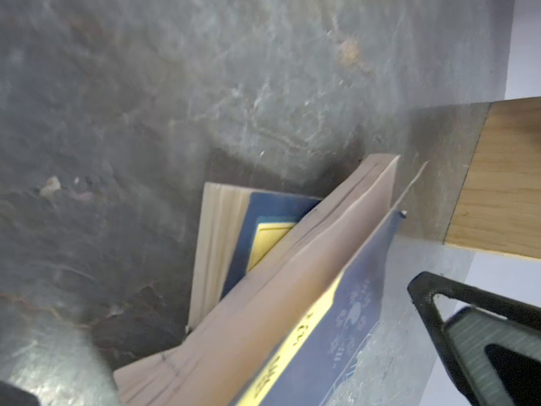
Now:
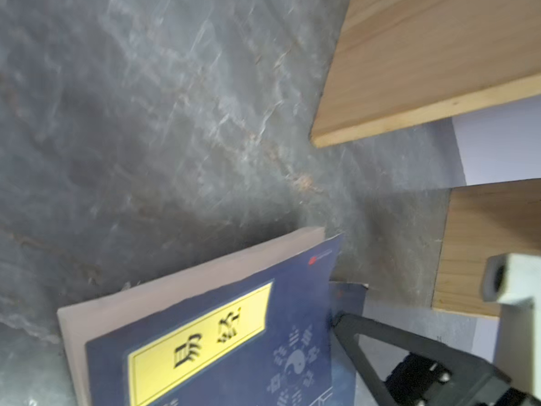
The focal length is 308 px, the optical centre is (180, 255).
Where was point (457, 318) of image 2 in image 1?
[460, 254]
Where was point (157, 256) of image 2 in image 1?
[113, 136]
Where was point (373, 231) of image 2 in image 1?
[412, 144]
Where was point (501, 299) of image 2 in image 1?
moved
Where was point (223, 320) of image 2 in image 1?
moved
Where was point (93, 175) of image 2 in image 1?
out of view
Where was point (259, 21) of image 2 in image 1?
out of view
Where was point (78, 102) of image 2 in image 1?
out of view
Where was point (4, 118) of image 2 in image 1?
out of view
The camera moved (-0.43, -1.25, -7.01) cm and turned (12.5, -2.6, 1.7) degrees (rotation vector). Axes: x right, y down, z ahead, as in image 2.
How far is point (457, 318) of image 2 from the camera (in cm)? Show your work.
In image 1: (460, 254)
Lens distortion: small
Corrected for the turn = (460, 254) rotated by (-12.5, 2.6, -1.7) degrees = (494, 315)
Disparity in x = 494 - 457 = 37 px
Pixels from centre = 494 - 180 = 314 px
Depth = (focal length · move right - pixels from centre · move ahead) / disparity = (308 · (-0.43) - 314 · (-7.01)) / 37 = (-132.44 - (-2201.14)) / 37 = 2068.7 / 37 = 55.9 cm
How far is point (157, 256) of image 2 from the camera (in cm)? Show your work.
In image 1: (113, 136)
Lens distortion: small, but non-square pixels can throw off triangulation
Estimated depth ≈ 16.9 cm
